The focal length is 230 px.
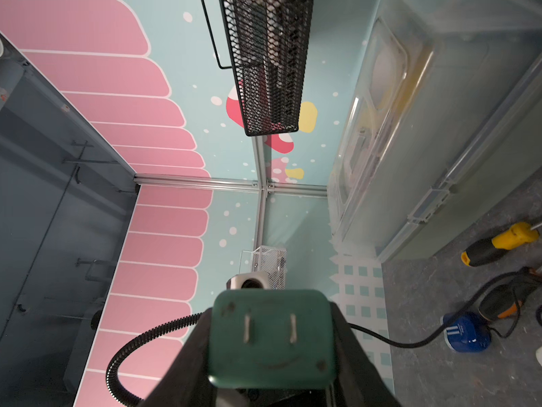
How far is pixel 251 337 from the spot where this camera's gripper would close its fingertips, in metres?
0.027

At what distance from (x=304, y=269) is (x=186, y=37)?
708 mm

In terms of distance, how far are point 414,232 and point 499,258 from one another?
0.112 meters

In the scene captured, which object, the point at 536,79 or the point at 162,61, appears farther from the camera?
the point at 162,61

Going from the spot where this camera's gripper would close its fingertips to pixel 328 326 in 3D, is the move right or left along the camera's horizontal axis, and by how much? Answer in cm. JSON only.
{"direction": "right", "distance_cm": 1.9}

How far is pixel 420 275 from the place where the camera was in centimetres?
54.7

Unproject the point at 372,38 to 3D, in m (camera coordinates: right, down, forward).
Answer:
(0.152, -0.231, 0.336)

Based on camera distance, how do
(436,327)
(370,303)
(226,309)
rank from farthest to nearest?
(370,303), (436,327), (226,309)

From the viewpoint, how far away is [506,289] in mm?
319

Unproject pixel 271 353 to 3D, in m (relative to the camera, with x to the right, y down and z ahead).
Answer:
(0.000, 0.042, 0.070)

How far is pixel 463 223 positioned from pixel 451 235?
3.6 cm

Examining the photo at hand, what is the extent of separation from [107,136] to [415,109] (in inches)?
33.51

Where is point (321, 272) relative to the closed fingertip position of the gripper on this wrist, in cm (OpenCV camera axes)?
(18.2, 17.8, 72.1)

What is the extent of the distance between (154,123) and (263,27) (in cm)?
55.0

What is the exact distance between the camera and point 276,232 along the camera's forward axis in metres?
0.869

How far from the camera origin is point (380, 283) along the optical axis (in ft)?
2.628

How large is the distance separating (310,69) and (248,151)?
1.093 feet

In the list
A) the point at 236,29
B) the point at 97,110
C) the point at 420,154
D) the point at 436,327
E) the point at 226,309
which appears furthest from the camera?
the point at 97,110

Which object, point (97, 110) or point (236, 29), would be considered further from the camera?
point (97, 110)

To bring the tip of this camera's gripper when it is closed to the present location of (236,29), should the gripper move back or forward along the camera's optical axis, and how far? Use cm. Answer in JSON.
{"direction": "forward", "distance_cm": 11.7}

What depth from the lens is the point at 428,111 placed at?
0.877 ft

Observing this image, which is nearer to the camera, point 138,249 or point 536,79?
point 536,79

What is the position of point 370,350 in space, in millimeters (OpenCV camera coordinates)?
(314, 431, 732)

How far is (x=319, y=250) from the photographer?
843 millimetres

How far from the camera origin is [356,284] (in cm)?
80.1

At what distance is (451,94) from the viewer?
9.86 inches

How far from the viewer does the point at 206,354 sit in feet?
0.244
